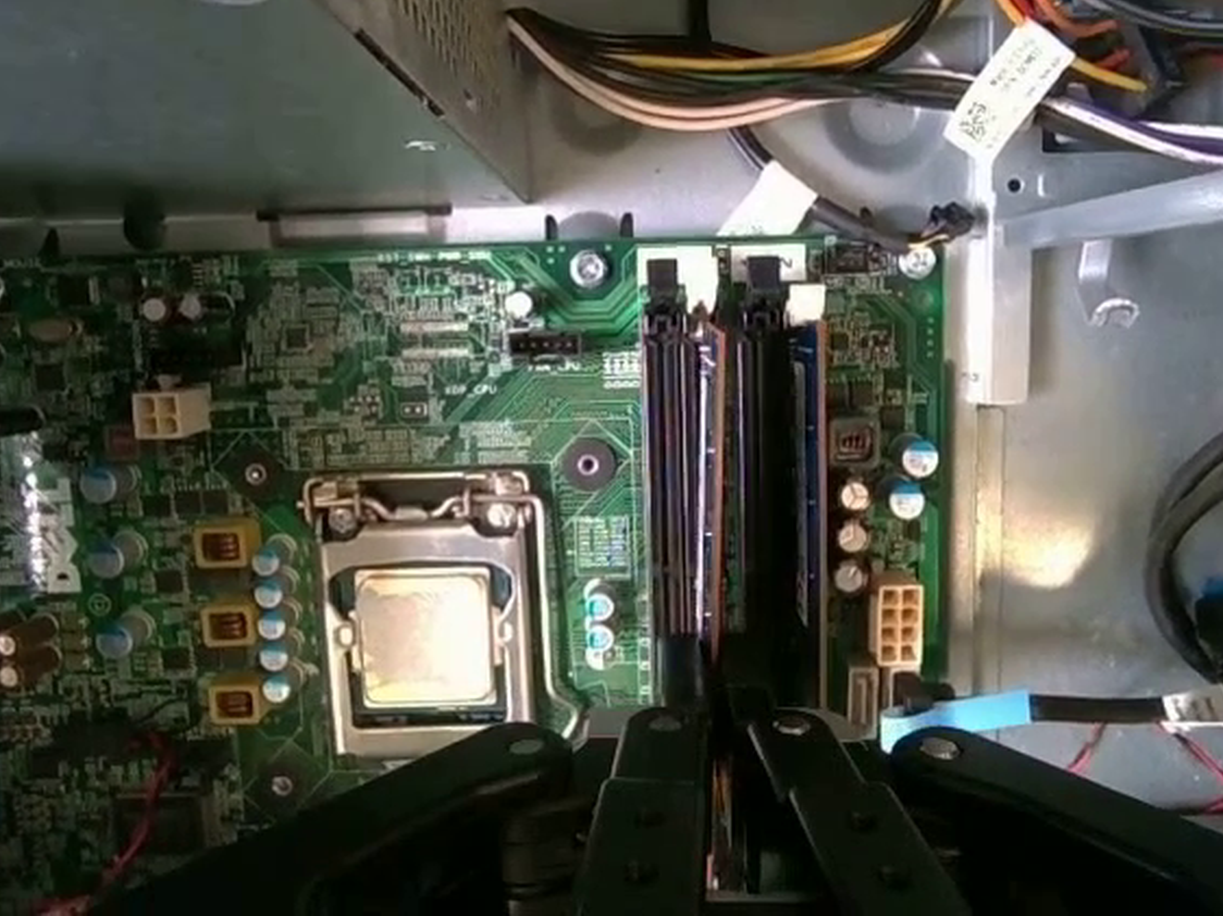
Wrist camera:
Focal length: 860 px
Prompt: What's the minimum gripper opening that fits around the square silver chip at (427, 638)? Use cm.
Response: 3.0 centimeters

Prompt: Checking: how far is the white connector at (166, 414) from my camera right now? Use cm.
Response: 18.0 centimeters

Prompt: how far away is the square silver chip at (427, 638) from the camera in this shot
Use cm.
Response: 19.3 centimeters

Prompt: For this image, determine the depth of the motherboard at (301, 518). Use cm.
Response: 19.3 centimeters

